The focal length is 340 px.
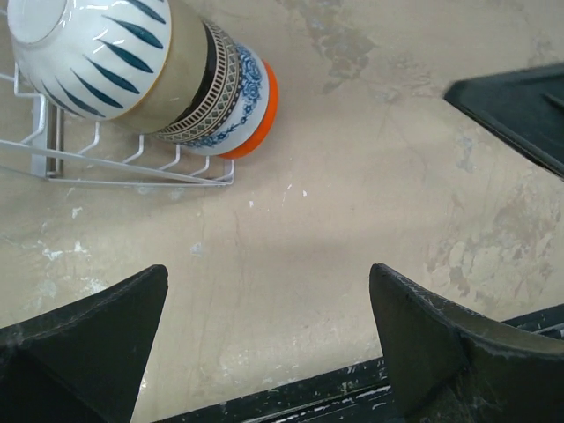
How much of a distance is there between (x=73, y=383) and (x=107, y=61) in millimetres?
189

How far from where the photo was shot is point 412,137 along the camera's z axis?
49.8 centimetres

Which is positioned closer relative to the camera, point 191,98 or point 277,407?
point 191,98

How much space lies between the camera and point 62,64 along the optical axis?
198 mm

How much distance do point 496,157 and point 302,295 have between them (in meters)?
0.388

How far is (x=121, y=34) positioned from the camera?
20.4cm

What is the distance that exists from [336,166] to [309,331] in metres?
0.217

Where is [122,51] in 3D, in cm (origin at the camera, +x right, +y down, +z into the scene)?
(-10.0, -9.9, 20.7)

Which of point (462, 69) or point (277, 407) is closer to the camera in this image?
point (277, 407)

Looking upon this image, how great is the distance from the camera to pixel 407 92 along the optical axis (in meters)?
0.502

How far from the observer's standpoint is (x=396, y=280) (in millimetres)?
117

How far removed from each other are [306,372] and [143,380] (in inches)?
7.45

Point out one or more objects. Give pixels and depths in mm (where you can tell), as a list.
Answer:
- tan bowl (181, 79): 243 mm
- orange bowl (270, 112): 331 mm
- dark-banded bowl (216, 92): 269 mm
- dish rack (132, 166)
- blue-and-white bowl (242, 106): 300 mm

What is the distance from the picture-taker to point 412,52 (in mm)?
511

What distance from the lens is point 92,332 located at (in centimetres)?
9.2

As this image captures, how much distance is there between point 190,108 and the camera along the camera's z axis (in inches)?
10.36

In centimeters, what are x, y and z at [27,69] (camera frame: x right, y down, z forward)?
(-16.0, -9.0, 20.9)

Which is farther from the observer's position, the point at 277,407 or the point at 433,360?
the point at 277,407
